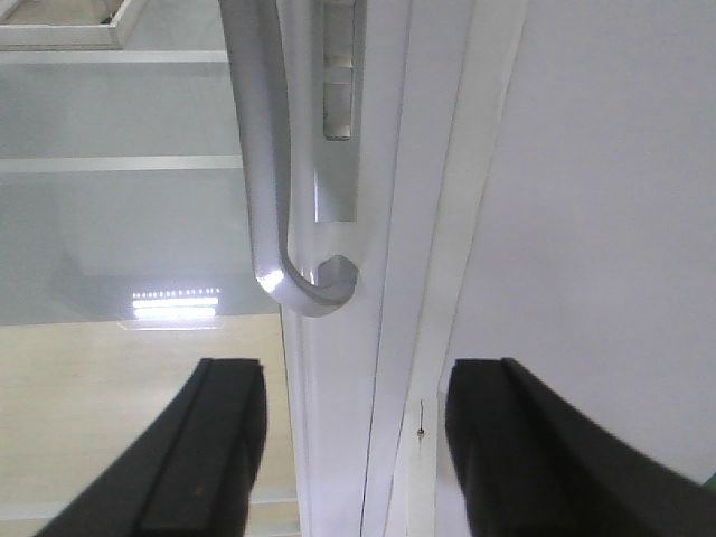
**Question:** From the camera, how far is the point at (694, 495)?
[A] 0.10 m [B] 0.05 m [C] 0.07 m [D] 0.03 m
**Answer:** C

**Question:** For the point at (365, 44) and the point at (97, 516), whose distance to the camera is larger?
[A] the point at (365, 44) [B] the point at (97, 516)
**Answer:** A

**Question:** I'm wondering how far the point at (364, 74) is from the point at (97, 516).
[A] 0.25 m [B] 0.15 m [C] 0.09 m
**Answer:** A

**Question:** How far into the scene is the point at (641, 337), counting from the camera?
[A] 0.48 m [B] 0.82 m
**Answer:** A

